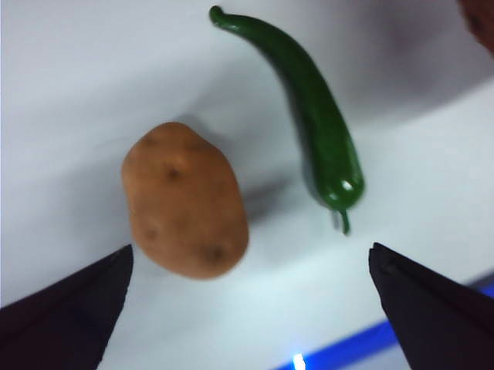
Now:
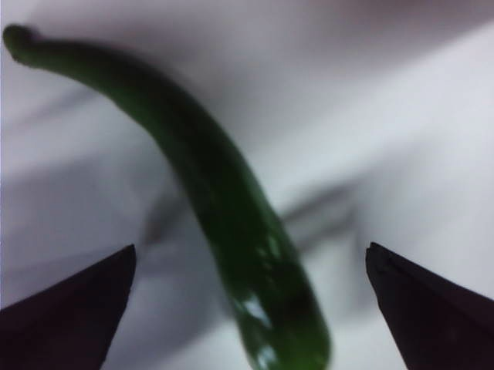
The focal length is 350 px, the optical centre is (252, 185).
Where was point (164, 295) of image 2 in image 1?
[279, 170]
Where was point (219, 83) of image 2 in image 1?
[323, 53]
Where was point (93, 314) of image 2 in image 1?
on the gripper
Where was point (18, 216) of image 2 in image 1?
[204, 112]
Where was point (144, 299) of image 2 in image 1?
[268, 170]
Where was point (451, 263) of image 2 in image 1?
[454, 178]
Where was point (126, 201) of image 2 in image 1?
[264, 112]
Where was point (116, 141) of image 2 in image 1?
[262, 78]
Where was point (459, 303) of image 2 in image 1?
on the gripper
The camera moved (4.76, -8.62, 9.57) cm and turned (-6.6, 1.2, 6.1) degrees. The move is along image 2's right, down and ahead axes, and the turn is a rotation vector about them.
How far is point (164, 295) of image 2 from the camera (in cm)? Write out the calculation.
In image 1: (279, 170)
Lens distortion: small
Without the rotation = (279, 170) rotated by (6.6, -1.2, -6.1) degrees = (268, 127)
Disparity in y = 127 - 295 = -168 px
Pixels from centre = 127 - 185 = -58 px
Depth = (focal length * move down - pixels from centre * move ahead) / disparity = (350 * (-8.62) - (-58) * 9.57) / (-168) = (-3017 - (-555.06)) / (-168) = -2461.94 / (-168) = 14.7 cm
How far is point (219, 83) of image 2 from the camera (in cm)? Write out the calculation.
In image 1: (323, 53)
Lens distortion: small
Without the rotation = (323, 53) rotated by (6.6, -1.2, -6.1) degrees = (302, -2)
Disparity in y = -2 - 83 = -85 px
Pixels from centre = -2 - 185 = -187 px
Depth = (focal length * move down - pixels from centre * move ahead) / disparity = (350 * (-8.62) - (-187) * 9.57) / (-85) = (-3017 - (-1789.59)) / (-85) = -1227.41 / (-85) = 14.4 cm
